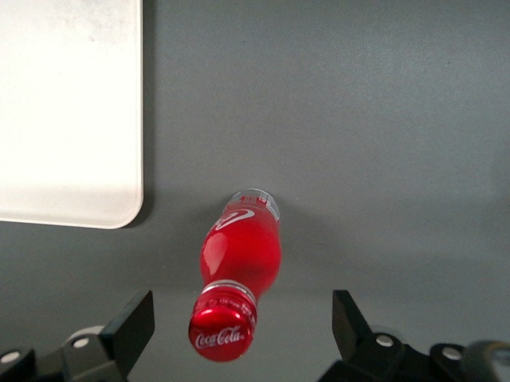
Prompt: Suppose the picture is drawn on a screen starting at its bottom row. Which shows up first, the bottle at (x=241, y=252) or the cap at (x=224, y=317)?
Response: the cap

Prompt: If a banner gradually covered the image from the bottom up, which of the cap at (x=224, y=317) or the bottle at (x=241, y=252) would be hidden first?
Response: the cap

